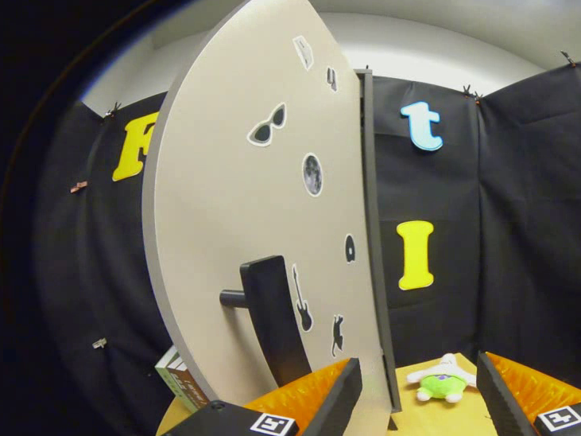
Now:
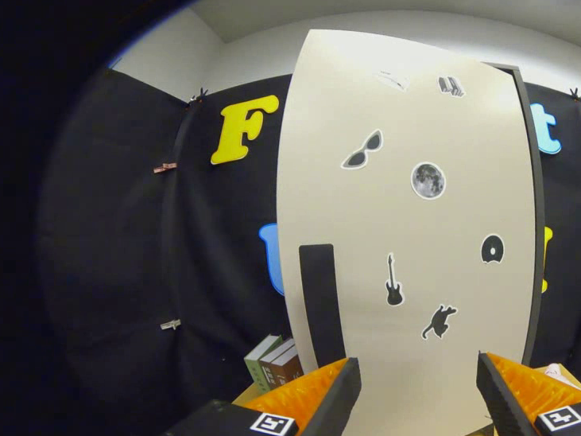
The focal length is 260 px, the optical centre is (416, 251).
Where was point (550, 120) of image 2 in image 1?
[434, 117]
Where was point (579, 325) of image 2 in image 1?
[476, 314]
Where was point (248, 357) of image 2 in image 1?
[158, 368]
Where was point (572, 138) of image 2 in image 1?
[458, 134]
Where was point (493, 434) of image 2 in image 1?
[389, 427]
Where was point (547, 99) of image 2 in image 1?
[434, 97]
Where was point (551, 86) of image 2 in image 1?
[442, 84]
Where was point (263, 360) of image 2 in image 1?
[169, 370]
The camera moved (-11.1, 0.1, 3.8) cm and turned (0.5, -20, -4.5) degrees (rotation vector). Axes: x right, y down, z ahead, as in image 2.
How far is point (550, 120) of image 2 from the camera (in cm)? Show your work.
In image 1: (434, 117)
Lens distortion: too large to triangulate
Depth ≈ 88.5 cm
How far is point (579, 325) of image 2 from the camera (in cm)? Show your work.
In image 1: (476, 314)
Lens distortion: too large to triangulate
Depth ≈ 104.6 cm
